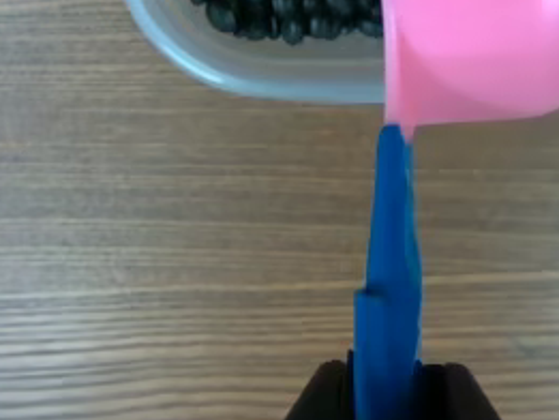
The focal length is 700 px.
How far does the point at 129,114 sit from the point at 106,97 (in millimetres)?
11

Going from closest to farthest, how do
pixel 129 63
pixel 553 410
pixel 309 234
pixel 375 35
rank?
1. pixel 375 35
2. pixel 129 63
3. pixel 309 234
4. pixel 553 410

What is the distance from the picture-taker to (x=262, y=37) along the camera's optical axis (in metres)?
0.21

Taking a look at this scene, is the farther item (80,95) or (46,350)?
(46,350)

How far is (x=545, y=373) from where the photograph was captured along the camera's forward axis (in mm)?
307

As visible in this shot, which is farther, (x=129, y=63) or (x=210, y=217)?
(x=210, y=217)

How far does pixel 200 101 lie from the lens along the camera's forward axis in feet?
0.90

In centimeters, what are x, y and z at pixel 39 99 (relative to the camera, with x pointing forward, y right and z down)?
(28.4, -9.1, -4.3)

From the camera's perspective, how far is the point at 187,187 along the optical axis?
29.2cm

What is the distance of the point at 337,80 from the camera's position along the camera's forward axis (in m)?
0.19

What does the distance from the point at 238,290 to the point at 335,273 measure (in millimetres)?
42

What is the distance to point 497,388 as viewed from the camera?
0.31 metres

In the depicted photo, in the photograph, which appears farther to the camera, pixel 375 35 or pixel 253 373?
pixel 253 373

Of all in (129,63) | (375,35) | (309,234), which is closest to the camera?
(375,35)

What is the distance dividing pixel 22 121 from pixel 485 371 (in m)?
0.22

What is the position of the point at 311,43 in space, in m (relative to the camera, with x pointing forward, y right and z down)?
(0.209, 0.010, -0.050)

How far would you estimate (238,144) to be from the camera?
0.921 ft

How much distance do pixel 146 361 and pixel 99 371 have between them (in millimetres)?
22

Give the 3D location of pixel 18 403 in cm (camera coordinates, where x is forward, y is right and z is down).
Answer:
(34.8, -11.5, 8.6)

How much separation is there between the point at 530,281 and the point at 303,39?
0.15 meters

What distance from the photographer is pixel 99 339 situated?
32.7 centimetres

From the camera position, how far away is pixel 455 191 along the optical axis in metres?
0.28

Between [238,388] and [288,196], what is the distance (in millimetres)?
98
